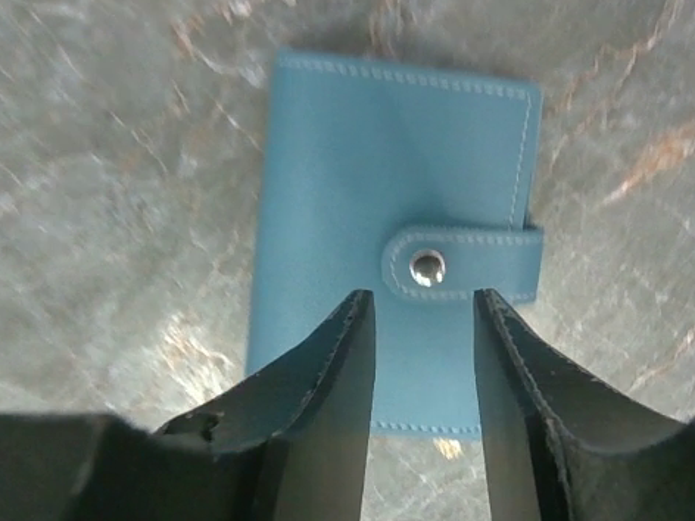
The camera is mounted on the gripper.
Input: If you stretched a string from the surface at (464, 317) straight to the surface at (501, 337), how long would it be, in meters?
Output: 0.076 meters
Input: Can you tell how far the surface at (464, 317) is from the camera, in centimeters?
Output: 18.2 centimeters
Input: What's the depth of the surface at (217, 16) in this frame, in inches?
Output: 7.3 inches
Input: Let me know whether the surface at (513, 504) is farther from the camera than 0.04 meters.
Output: yes
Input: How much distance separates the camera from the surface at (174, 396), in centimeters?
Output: 20.9 centimeters
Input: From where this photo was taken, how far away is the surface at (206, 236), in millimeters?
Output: 198 millimeters
